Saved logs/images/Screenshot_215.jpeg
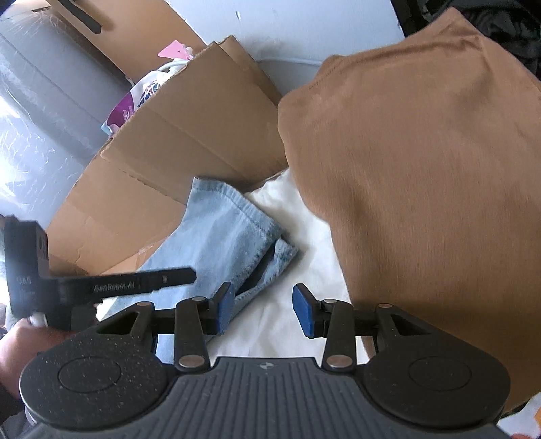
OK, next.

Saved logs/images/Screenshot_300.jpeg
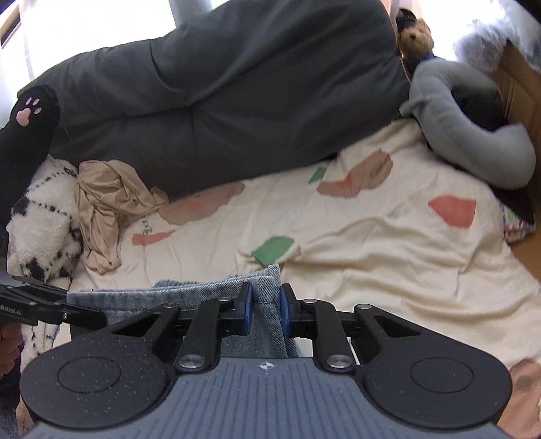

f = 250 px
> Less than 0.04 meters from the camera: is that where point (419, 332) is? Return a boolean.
false
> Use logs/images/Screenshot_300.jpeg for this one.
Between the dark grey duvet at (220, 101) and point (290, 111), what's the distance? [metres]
0.146 meters
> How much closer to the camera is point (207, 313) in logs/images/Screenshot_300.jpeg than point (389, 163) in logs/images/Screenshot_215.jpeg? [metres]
0.042 meters
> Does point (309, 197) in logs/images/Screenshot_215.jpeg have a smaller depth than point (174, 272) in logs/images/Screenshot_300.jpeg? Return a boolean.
true
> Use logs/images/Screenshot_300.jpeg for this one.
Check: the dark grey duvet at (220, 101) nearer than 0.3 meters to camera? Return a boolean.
false
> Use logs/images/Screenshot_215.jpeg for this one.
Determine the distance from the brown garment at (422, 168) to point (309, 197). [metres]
0.074 meters
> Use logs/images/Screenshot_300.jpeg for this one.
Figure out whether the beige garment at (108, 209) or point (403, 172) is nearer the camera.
point (403, 172)
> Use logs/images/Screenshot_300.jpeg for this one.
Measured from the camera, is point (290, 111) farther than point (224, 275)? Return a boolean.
true
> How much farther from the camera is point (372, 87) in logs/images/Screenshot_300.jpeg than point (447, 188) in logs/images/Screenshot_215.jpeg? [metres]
0.284 meters
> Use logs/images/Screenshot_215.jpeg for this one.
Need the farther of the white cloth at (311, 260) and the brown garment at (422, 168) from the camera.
the white cloth
